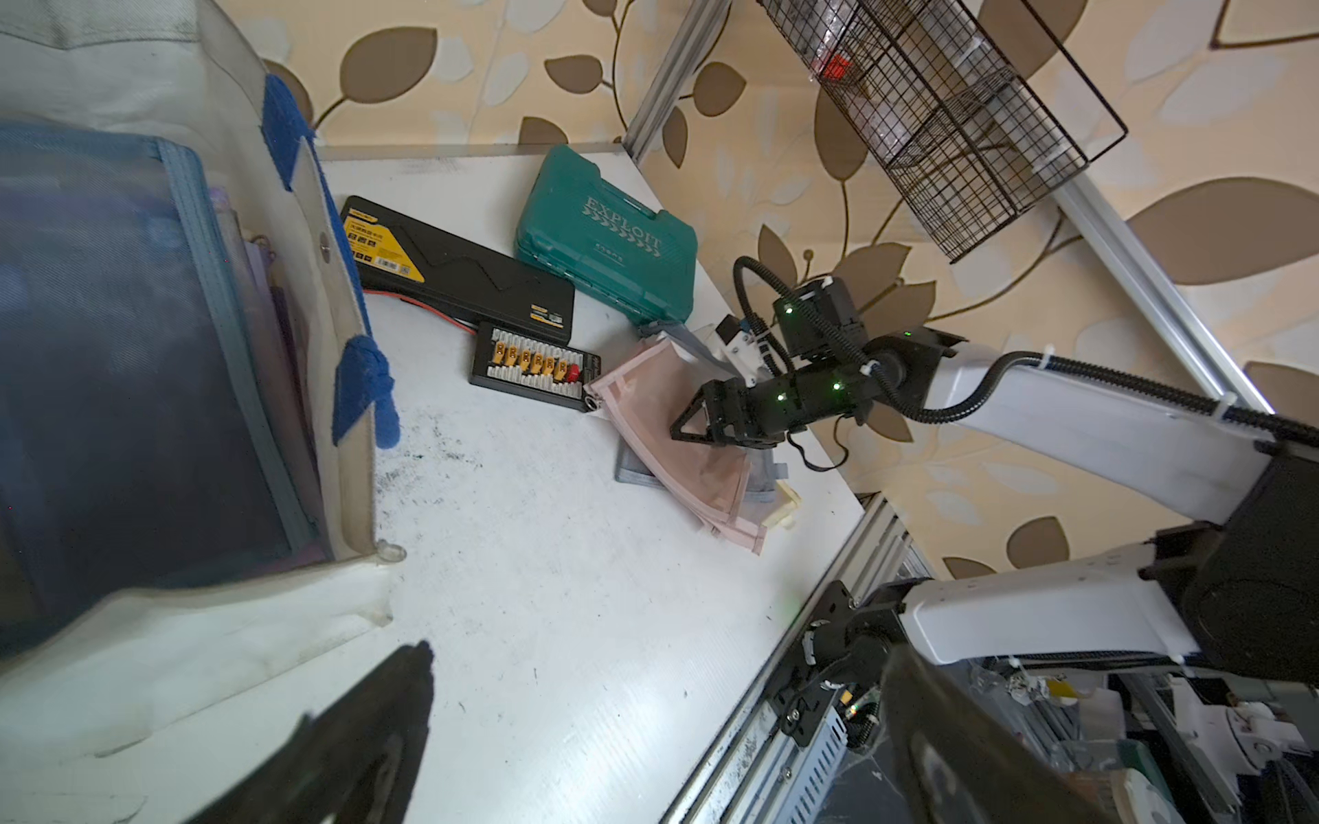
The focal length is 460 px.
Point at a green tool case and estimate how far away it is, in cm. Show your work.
Pixel: (625, 250)
Edges: (529, 195), (692, 287)
Apparent span = sqrt((692 - 529)^2 + (287 - 195)^2) = 187 px
Real span: about 23.4 cm
Distance = focal length * real span / apparent span = 460 * 23.4 / 187 = 57.6 cm
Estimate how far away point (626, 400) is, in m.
0.527
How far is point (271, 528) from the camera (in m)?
0.244
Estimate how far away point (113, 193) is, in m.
0.220
